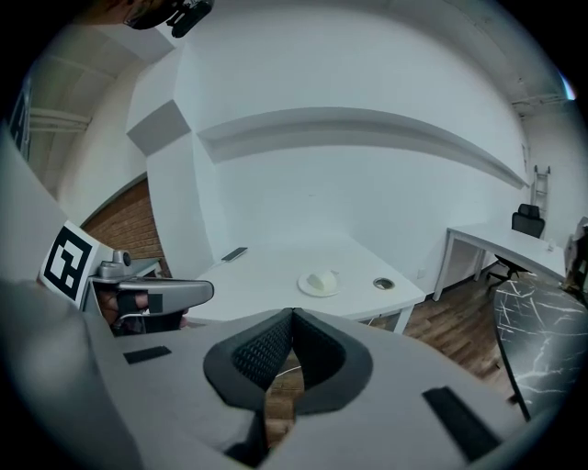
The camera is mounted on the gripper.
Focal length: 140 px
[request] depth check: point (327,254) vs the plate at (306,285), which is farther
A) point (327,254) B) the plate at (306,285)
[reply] A)
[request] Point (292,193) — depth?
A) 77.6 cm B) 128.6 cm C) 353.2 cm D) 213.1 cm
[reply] A)
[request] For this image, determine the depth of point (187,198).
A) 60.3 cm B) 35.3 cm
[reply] A)
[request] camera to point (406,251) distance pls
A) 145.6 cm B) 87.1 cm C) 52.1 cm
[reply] B)
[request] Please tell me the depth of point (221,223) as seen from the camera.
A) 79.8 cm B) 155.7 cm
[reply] A)
